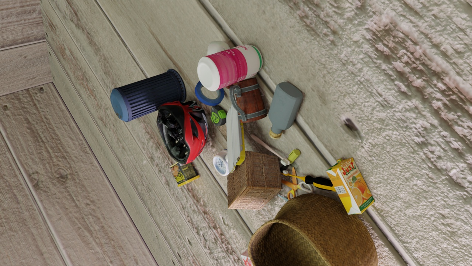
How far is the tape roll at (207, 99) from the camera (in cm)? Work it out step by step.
Opposite edges: (194, 89), (223, 98)
Physical span ≈ 9.5 cm
Span in the image = √((223 − 194)² + (98 − 89)²) = 30 px
Focal length ≈ 340 px
Depth = focal length × physical span ÷ span in the image = 340 × 9.5 ÷ 30 = 107.7 cm
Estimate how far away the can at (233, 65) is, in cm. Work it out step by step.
Opposite edges: (198, 77), (261, 55)
Physical span ≈ 17.5 cm
Span in the image = √((261 − 198)² + (77 − 55)²) = 67 px
Depth = focal length × physical span ÷ span in the image = 340 × 17.5 ÷ 67 = 88.8 cm
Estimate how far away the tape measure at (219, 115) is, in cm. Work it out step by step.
Opposite edges: (218, 105), (218, 125)
Physical span ≈ 7.0 cm
Span in the image = 125 − 105 = 20 px
Depth = focal length × physical span ÷ span in the image = 340 × 7.0 ÷ 20 = 119.0 cm
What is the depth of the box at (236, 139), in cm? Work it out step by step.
Opposite edges: (231, 105), (231, 172)
Physical span ≈ 20.3 cm
Span in the image = 172 − 105 = 67 px
Depth = focal length × physical span ÷ span in the image = 340 × 20.3 ÷ 67 = 103.0 cm
